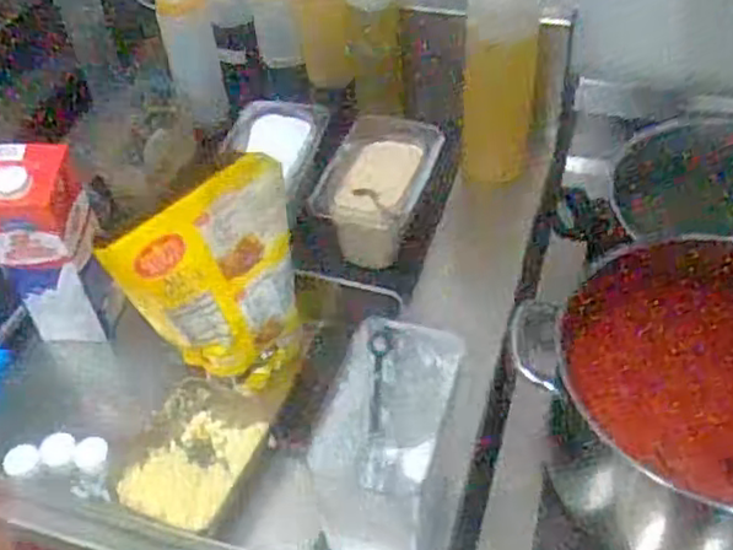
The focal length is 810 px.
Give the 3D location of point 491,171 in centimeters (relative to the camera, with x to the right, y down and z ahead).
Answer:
(14.2, -11.8, 92.5)

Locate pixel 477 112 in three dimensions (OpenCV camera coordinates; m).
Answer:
(0.122, -0.179, 0.900)

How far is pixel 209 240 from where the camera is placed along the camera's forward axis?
64.6 centimetres

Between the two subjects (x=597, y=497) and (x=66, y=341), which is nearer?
(x=597, y=497)

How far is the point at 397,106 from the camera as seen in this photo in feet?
2.96

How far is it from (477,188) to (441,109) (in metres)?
0.10

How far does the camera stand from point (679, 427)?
0.70 m

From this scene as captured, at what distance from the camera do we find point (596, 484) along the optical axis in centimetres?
72.0

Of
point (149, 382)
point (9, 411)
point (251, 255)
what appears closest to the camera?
point (251, 255)

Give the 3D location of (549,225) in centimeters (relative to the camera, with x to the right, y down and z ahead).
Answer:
(19.8, -5.4, 88.5)

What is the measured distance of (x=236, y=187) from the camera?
2.138 feet

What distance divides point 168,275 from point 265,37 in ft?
1.47

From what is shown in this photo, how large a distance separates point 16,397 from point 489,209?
54.5 centimetres

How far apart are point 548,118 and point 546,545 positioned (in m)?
0.47

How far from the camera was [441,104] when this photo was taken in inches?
35.37

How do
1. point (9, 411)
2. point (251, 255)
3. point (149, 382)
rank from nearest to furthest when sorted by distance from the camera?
point (251, 255), point (9, 411), point (149, 382)

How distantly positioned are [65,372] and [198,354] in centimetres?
20.9

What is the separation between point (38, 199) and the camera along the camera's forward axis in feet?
2.29

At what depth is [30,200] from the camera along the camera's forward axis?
27.37 inches

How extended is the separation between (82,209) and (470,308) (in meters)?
0.45

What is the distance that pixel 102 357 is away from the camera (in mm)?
869

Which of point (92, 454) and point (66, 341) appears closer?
point (92, 454)

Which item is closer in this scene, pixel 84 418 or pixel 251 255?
pixel 251 255
